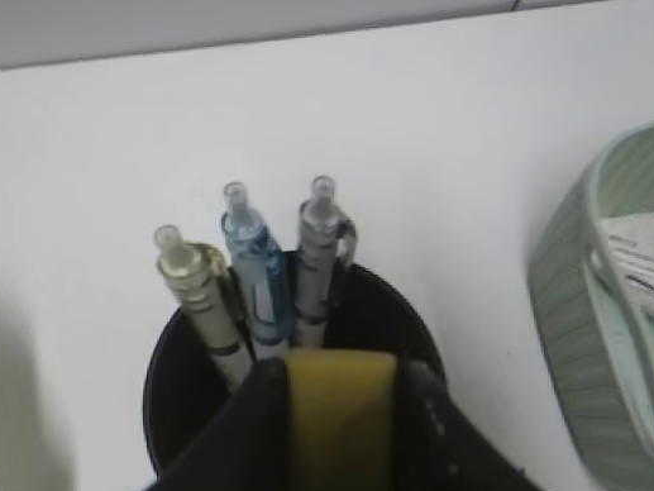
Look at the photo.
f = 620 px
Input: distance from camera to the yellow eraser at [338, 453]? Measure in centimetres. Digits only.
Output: 10.7
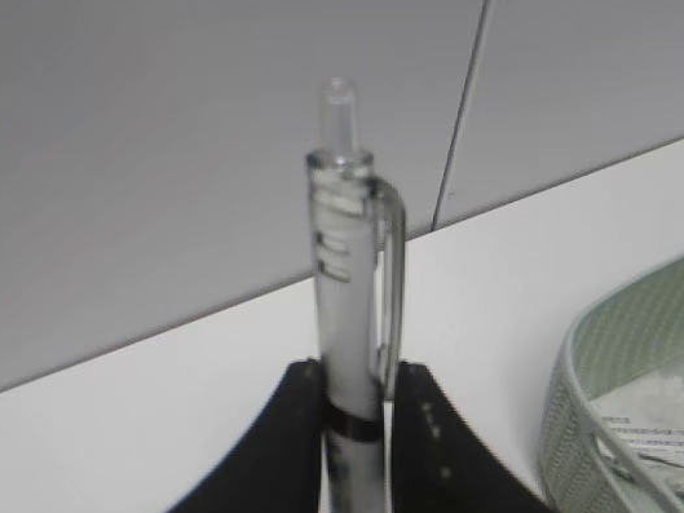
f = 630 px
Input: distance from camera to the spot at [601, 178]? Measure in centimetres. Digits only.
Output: 40.8
